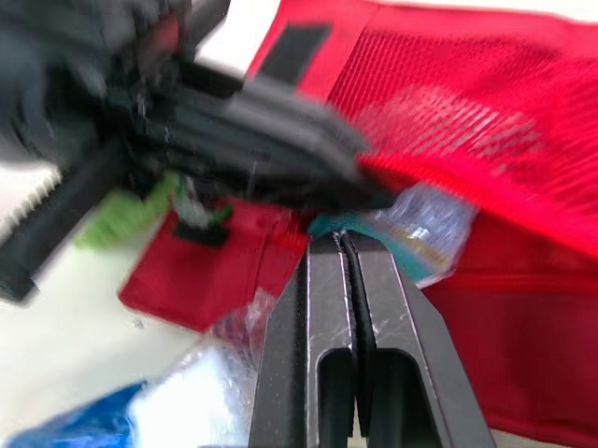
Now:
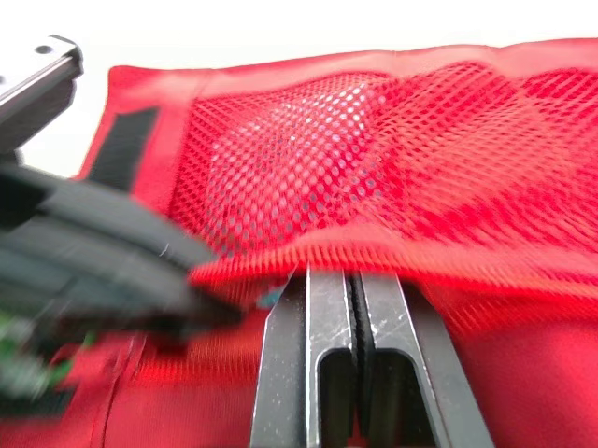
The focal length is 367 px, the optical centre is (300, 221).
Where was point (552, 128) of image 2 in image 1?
out of view
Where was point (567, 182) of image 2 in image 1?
out of view
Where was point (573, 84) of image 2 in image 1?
out of view
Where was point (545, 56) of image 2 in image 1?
out of view
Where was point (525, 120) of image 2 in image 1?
out of view
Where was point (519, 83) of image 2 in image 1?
out of view
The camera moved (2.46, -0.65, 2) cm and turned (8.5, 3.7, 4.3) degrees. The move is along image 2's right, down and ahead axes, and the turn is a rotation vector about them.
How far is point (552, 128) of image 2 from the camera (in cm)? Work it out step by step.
In image 1: out of view, so can't triangulate
Depth by eye ≈ 11.1 cm
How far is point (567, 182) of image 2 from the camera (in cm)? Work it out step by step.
In image 1: out of view, so can't triangulate
Depth by eye ≈ 9.8 cm
